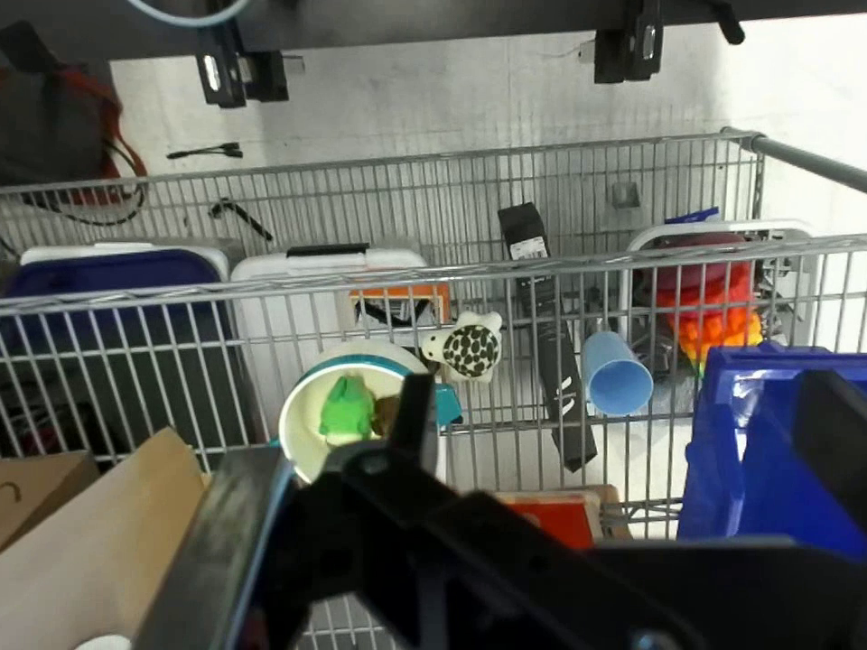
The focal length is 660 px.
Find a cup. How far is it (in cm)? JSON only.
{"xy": [617, 375], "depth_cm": 53.6}
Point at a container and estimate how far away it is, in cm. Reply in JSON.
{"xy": [717, 488], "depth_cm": 50.0}
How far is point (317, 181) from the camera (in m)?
1.23
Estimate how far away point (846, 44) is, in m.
1.19
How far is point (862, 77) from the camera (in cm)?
120.9
